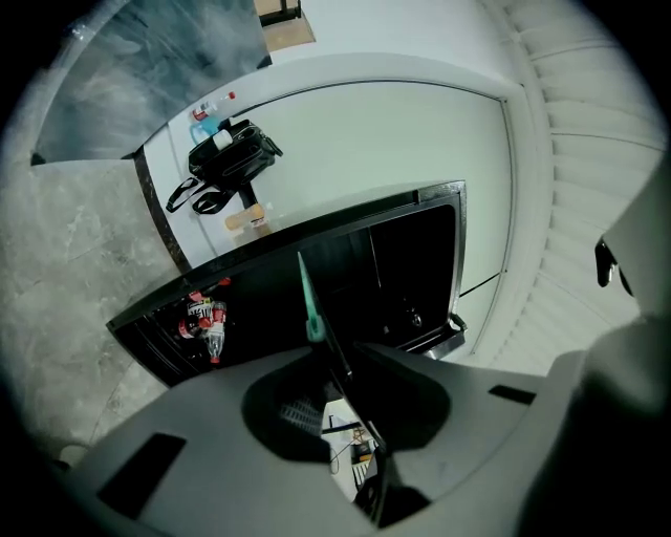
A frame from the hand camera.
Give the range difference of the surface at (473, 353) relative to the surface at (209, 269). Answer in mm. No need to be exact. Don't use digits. One thousand eight hundred eighty-nine millimetres
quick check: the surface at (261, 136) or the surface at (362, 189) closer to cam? The surface at (261, 136)
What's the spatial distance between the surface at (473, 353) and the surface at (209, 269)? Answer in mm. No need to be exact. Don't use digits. Three thousand five hundred seventy-seven millimetres
